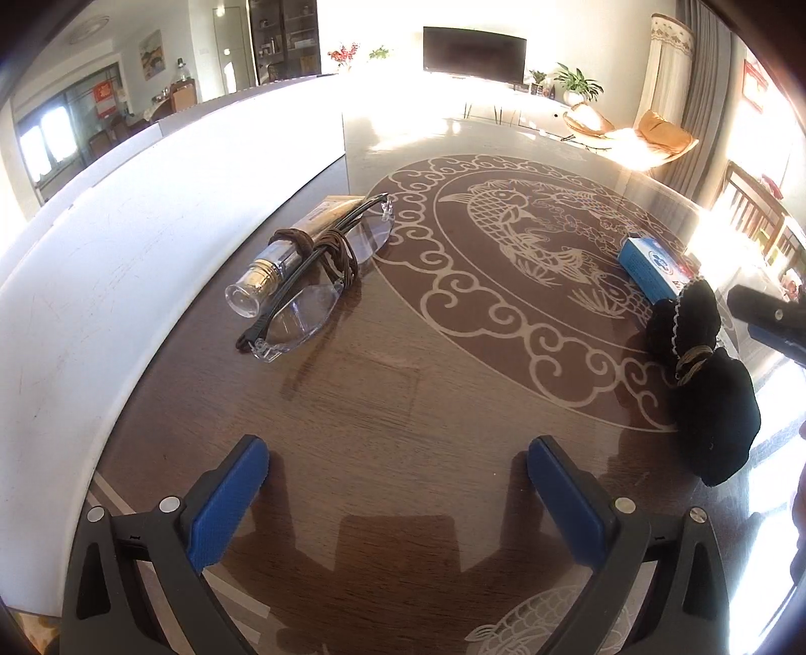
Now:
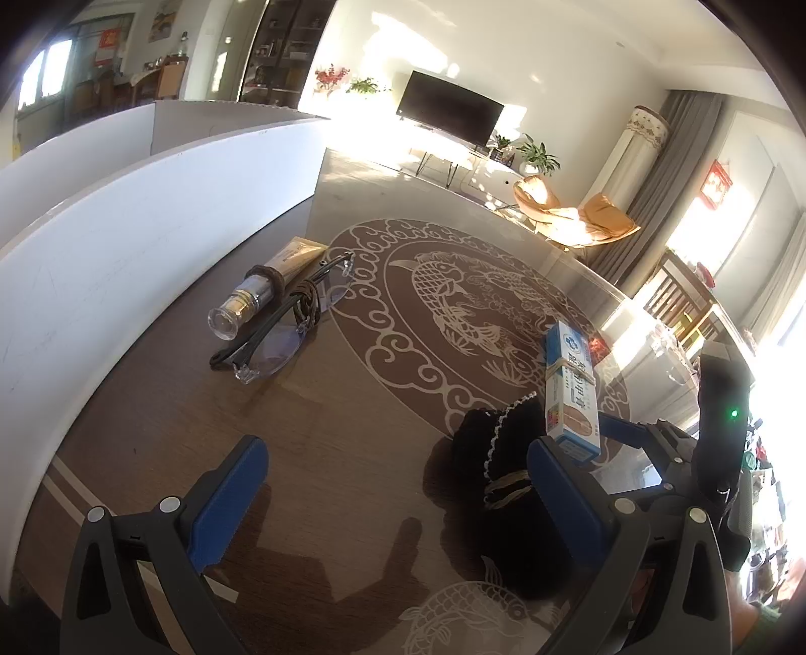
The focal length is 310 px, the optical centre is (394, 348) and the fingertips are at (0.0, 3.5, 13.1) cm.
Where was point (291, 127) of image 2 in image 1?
[288, 88]
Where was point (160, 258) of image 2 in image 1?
[171, 252]
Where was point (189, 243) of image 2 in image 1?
[202, 228]
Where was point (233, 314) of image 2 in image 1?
[252, 288]
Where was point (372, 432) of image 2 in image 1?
[434, 398]
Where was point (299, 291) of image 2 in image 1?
[322, 244]
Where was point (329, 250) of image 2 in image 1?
[368, 200]
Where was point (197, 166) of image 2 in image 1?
[186, 149]
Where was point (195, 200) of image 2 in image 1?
[195, 185]
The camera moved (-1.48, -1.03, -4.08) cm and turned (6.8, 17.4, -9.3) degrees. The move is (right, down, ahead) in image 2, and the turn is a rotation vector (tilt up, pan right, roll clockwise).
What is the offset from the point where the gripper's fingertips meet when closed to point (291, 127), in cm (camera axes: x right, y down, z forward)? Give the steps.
In image 1: (288, 88)
Lens distortion: too large to triangulate
Estimated depth ≈ 20.2 cm
Right of the camera ≈ -8.6 cm
Down from the camera ≈ -18.7 cm
Offset = (right, down, depth) − fingertips = (-8.6, -18.7, 20.2) − (0.0, 3.5, 13.1) = (-8.6, -22.2, 7.1) cm
Between the fingers? no
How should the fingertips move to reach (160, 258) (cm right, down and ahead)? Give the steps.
In image 1: (171, 252)
Lens distortion: noticeable, but triangulation still works here
Without the rotation = (171, 252) rotated by (-6.8, -17.4, 9.3) degrees = (22, 214)
Parallax in x = 22 − 160 = -138 px
Pixels from centre = 22 − 394 = -372 px
Depth = (focal length × move right − pixels from centre × move ahead) / parallax = (310 × (-1.48) − (-372) × (-4.08)) / (-138) = (-458.8 − 1517.76) / (-138) = -1976.56 / (-138) = 14.3 cm
Right of the camera ≈ -14.2 cm
Down from the camera ≈ -5.5 cm
Offset = (right, down, depth) − fingertips = (-14.2, -5.5, 14.3) − (0.0, 3.5, 13.1) = (-14.2, -9.0, 1.2) cm
Between the fingers? no
